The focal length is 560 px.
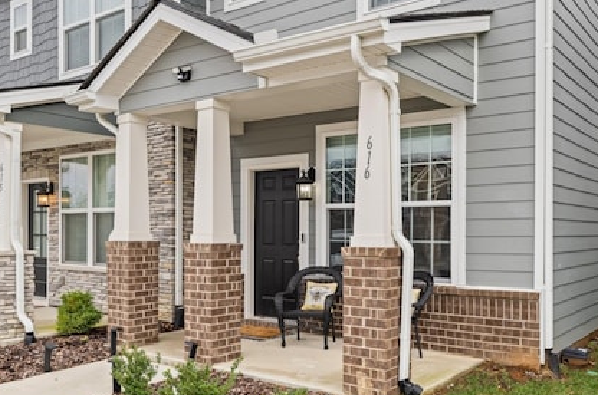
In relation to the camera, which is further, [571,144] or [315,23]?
[315,23]

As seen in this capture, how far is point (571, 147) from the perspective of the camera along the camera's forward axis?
6.05 metres

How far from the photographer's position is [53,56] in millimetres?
10092

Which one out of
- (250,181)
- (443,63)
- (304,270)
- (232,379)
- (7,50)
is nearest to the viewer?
(232,379)

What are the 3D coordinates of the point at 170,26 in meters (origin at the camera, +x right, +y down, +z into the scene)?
(-1.24, -1.66, 5.71)

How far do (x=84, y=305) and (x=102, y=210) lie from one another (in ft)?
6.55

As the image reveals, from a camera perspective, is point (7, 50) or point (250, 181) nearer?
point (250, 181)

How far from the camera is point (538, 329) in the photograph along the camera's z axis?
5.20m

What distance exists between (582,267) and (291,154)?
12.6 ft

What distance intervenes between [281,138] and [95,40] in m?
3.82

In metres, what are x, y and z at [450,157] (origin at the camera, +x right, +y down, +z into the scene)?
(1.62, -0.43, 5.92)

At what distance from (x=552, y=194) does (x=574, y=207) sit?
94 centimetres

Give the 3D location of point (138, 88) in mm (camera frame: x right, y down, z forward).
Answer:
(-1734, -1179, 6362)

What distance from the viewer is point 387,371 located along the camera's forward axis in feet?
13.8

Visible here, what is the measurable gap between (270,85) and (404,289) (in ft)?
7.11

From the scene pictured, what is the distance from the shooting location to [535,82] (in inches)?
214

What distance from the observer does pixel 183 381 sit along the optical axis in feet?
13.4

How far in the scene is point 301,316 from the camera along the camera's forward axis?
6.16m

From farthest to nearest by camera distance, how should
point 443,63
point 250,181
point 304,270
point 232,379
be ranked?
point 250,181 → point 304,270 → point 443,63 → point 232,379

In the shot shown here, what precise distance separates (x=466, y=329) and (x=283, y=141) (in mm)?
3396

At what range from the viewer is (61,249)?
9.94 metres

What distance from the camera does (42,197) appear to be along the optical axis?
1001cm

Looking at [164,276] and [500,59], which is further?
[164,276]
